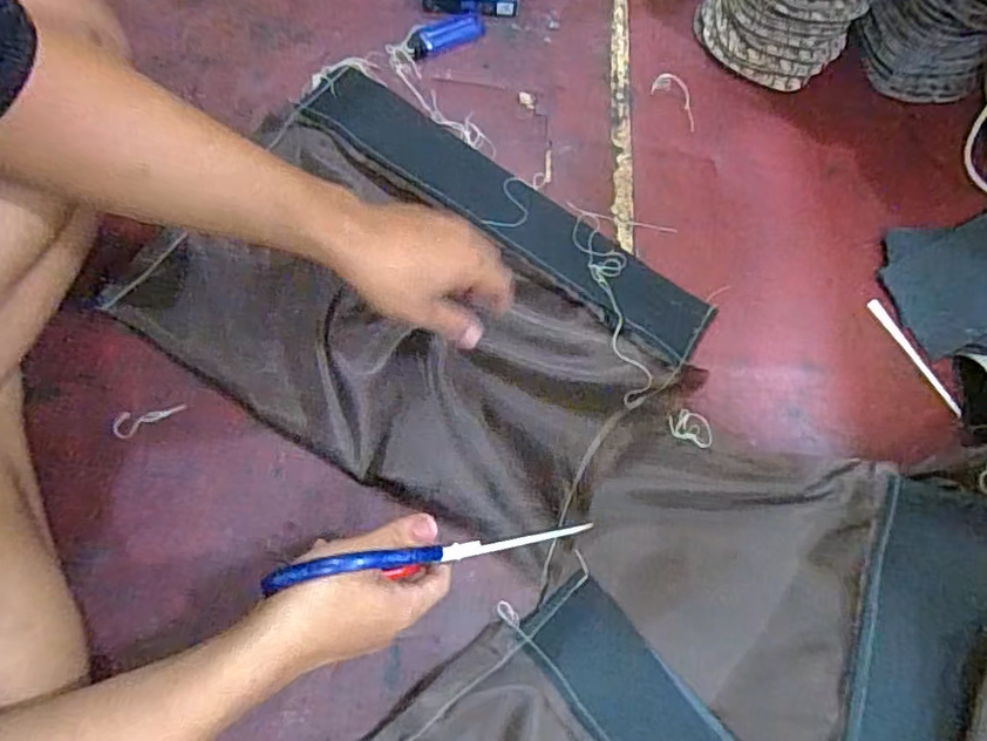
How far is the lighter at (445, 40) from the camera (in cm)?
65.2
